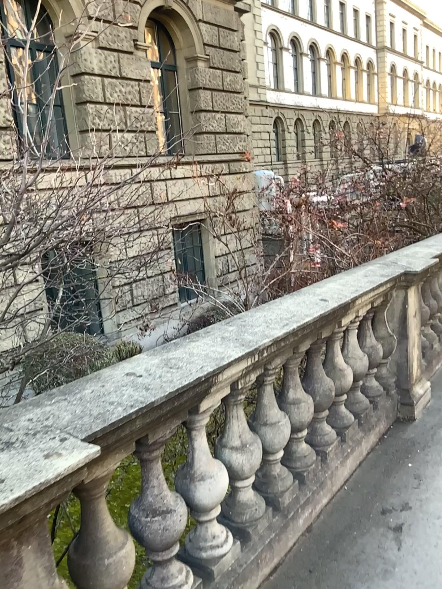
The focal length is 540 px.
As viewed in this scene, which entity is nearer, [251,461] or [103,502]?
[103,502]

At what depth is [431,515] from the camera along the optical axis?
8.71 ft

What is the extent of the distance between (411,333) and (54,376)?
259 cm

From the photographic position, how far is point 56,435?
1319 millimetres

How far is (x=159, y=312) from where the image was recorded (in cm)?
267

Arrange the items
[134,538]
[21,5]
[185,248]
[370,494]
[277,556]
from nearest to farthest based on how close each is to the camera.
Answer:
[21,5] < [134,538] < [277,556] < [370,494] < [185,248]

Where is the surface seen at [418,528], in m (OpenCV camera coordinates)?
(0.92, 1.09, 2.57)

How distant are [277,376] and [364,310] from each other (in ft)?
3.44

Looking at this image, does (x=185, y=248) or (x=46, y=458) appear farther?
(x=185, y=248)

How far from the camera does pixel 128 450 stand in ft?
5.31

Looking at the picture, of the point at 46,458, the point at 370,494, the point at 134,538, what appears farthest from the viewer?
the point at 370,494

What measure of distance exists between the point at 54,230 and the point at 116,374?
537mm

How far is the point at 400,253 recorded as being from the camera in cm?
364

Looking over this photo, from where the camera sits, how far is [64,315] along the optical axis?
2.22 metres

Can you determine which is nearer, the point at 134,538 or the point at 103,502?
the point at 103,502

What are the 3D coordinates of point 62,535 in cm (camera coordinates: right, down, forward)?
(-65, 98, 224)

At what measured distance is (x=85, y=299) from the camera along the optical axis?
2216 mm

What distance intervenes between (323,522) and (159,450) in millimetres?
1200

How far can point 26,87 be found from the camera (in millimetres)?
1772

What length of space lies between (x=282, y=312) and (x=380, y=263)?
50.4 inches

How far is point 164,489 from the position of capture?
6.18 feet

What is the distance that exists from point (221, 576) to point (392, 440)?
68.4 inches

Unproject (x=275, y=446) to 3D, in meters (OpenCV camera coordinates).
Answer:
(0.24, 0.69, 2.48)
